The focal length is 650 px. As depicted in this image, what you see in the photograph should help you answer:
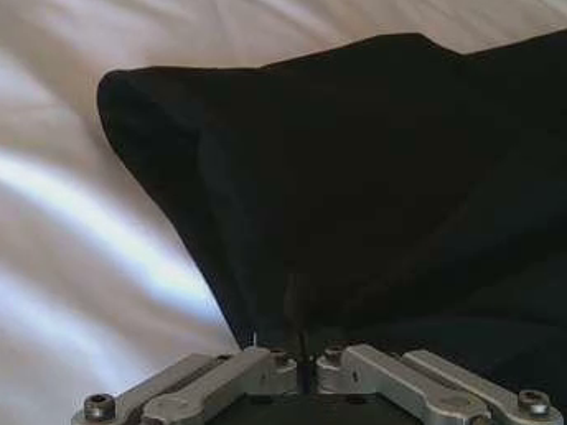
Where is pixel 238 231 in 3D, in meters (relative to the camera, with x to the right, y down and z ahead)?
(-0.021, 0.008, 0.296)

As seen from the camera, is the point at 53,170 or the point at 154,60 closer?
the point at 53,170

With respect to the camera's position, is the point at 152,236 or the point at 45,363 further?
the point at 152,236

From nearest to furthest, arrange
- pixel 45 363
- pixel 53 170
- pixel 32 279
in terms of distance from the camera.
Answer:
pixel 45 363, pixel 32 279, pixel 53 170

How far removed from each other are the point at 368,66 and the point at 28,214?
0.789 ft

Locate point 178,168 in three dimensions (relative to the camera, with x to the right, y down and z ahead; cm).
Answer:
(-5.2, -2.2, 32.1)

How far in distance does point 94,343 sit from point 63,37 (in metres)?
0.230

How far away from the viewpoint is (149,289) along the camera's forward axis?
28.8 centimetres

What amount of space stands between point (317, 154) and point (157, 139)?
0.290 feet

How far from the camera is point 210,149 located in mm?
318

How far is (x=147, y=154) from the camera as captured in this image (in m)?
0.329

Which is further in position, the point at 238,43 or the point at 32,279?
the point at 238,43

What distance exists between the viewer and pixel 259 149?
337 millimetres

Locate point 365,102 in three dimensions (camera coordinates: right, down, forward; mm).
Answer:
(51, -69, 406)

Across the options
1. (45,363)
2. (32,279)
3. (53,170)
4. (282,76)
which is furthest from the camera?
(282,76)

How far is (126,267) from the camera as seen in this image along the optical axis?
0.963ft

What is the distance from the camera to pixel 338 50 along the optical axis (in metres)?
0.443

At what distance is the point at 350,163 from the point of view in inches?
14.42

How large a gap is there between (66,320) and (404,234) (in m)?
0.171

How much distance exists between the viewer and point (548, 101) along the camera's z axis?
46.8cm

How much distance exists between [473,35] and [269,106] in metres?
0.271

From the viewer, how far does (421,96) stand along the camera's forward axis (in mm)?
428

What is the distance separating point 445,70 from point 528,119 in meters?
0.066
